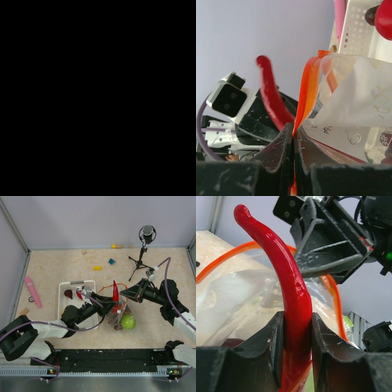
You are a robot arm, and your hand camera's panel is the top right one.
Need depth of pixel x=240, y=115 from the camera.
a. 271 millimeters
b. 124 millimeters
a
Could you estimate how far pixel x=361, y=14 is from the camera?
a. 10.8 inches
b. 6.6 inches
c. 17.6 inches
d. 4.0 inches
c
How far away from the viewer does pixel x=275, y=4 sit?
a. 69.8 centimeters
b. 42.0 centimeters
a
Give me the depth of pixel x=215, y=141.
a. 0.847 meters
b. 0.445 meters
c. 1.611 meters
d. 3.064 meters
b
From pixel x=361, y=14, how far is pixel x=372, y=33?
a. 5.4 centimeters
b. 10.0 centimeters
a
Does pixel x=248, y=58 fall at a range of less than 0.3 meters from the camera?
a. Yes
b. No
b
